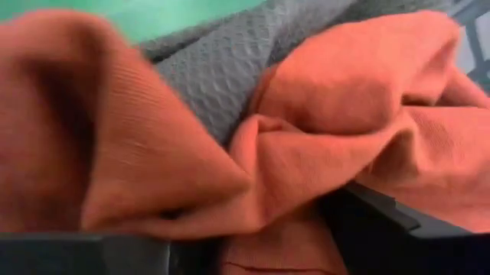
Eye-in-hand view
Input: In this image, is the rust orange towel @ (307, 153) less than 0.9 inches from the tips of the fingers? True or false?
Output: False
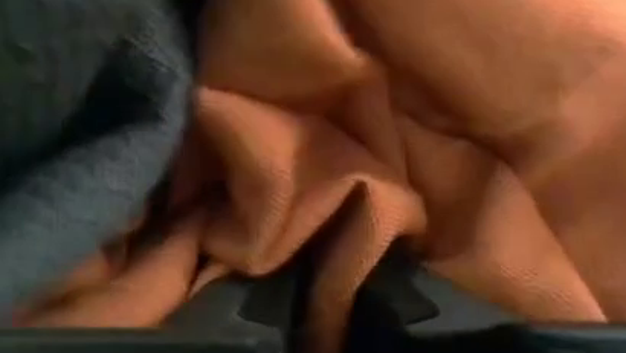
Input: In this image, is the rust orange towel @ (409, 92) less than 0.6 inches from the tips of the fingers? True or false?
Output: False
